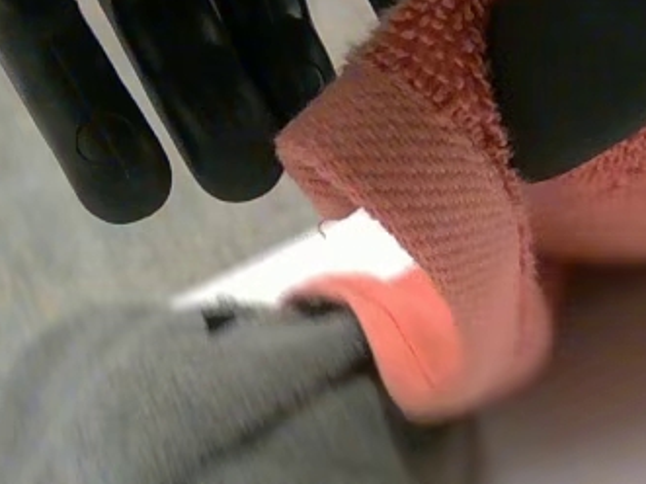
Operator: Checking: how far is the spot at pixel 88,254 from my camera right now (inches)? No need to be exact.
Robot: 24 in
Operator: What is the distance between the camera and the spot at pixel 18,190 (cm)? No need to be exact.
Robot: 58 cm
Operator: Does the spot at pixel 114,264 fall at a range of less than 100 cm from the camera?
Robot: Yes
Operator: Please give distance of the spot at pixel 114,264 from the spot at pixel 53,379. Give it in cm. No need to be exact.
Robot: 26 cm
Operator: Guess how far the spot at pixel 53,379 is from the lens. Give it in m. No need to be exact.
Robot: 0.35 m
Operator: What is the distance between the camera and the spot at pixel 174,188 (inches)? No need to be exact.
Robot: 24 in
